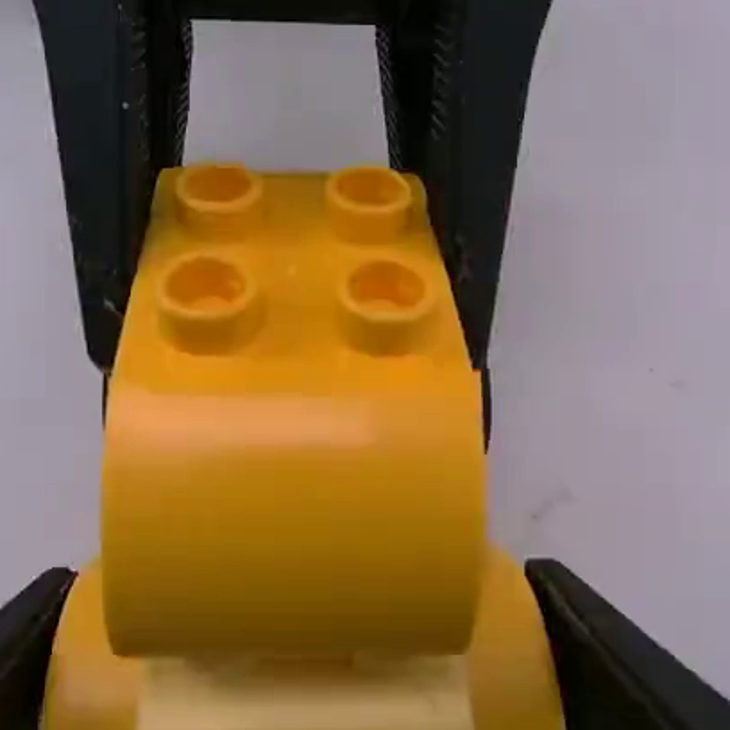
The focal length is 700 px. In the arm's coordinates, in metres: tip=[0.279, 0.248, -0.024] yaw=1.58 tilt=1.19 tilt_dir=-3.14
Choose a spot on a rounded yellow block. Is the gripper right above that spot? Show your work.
Rounded yellow block: at (294, 510)
Spot straight below the gripper: (309, 605)
Offset right in the image ≈ -0.002 m
Offset up in the image ≈ -0.009 m (measured parallel to the ground, though from here the point appears above the landing spot)
Image right, in the arm's axes = (cos(yaw), sin(yaw)) = (cos(1.58), sin(1.58)) = (-0.009, 1.000)
Image up, in the arm's axes = (-sin(yaw), cos(yaw)) = (-1.000, -0.009)
Move = offset right × image right + offset up × image up = -0.002 × (-0.009, 1.000) + (-0.009) × (-1.000, -0.009) = (0.009, -0.002) m
New position = tip + move = (0.279, 0.248) + (0.009, -0.002) = (0.288, 0.246) m
Distance to move = √(0.009² + (-0.002)²) = 0.009 m
Lined up (within 0.02 m)? 0.009 < 0.02, so yes
